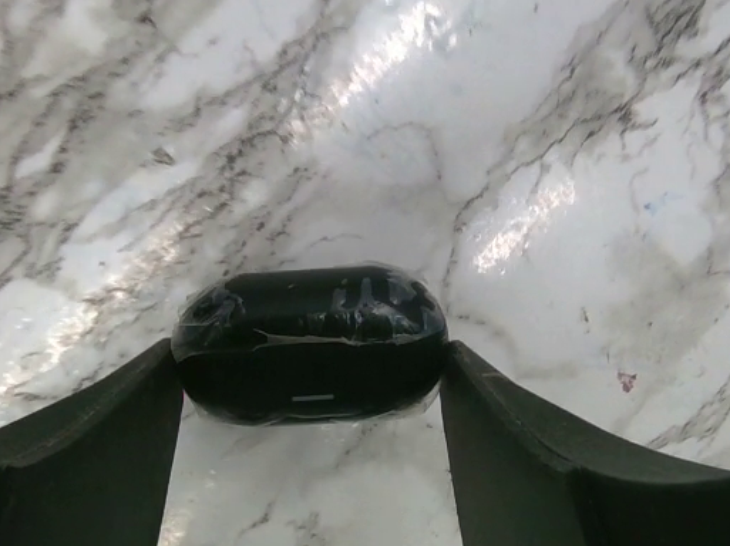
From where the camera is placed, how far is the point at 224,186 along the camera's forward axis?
181mm

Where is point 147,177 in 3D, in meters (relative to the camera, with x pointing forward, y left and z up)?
(0.177, 0.070, 0.031)

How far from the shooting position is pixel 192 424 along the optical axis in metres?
0.187

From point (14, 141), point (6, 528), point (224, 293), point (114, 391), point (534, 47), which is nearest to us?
point (6, 528)

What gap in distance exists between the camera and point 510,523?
8.9 cm

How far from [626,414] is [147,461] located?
17.6 cm

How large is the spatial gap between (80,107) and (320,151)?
0.253ft

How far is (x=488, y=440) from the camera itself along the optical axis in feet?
0.333

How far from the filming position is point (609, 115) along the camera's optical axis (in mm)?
199

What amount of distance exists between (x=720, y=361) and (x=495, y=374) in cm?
14.5

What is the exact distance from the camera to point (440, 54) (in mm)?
188

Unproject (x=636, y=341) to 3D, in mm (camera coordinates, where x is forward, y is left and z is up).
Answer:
(210, -100, -26)

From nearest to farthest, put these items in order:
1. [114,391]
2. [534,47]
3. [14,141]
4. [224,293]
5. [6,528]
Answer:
1. [6,528]
2. [114,391]
3. [224,293]
4. [14,141]
5. [534,47]

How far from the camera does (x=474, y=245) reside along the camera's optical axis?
7.73 inches

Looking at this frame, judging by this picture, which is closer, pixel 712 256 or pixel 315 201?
pixel 315 201

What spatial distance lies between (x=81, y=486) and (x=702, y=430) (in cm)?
22.3

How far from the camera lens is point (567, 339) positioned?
0.205m

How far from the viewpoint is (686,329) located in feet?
0.697

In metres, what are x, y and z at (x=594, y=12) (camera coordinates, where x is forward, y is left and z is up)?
(0.194, -0.078, 0.089)

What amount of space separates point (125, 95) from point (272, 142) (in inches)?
1.90

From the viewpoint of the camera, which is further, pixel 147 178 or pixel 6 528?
pixel 147 178

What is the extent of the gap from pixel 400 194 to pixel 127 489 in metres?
0.126

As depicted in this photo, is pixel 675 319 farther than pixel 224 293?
Yes
